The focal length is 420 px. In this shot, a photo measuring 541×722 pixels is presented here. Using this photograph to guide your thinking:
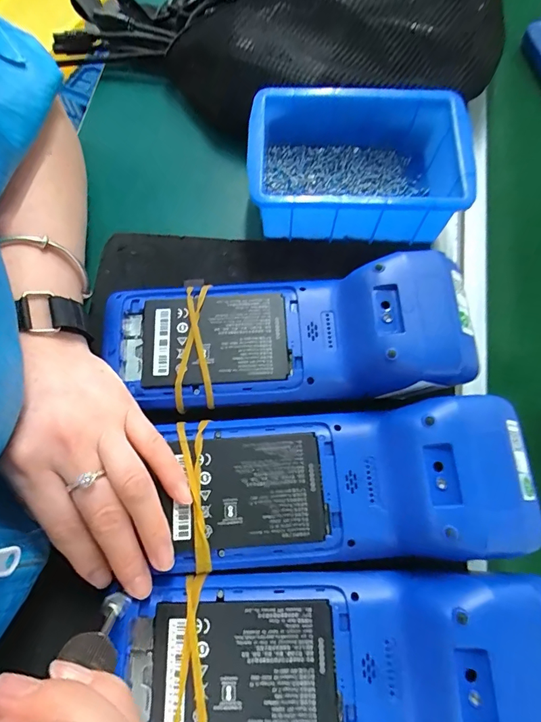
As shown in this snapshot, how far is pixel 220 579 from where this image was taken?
0.750 ft

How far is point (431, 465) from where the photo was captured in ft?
0.70

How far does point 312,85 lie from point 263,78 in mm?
37

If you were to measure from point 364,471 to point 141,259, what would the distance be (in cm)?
20.8

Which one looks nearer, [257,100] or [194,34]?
[257,100]

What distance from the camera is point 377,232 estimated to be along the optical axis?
30.4cm

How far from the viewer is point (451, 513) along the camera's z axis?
0.20 m

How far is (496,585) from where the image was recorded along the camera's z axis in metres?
0.20

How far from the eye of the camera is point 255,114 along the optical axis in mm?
286

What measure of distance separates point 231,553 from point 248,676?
56 millimetres

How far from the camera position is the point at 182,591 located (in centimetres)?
22.4

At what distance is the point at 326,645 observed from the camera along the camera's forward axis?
21.2 cm

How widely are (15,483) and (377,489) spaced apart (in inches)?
7.14

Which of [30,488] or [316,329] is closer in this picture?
[30,488]

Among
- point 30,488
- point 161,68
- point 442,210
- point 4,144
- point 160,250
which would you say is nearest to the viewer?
point 30,488

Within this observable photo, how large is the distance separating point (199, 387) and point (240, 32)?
0.26 metres

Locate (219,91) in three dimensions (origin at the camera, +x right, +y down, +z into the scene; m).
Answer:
(-0.040, -0.212, 0.331)

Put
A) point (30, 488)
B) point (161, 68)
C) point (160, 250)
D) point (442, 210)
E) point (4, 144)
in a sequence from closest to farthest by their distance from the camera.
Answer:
point (30, 488) < point (4, 144) < point (442, 210) < point (160, 250) < point (161, 68)

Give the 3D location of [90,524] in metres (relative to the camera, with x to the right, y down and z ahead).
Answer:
(-0.086, 0.078, 0.201)

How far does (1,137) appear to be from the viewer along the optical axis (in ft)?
0.76

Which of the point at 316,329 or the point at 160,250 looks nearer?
the point at 316,329

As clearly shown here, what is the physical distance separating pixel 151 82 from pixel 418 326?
316mm

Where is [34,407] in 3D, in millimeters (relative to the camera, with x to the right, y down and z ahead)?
(-114, 22, 203)
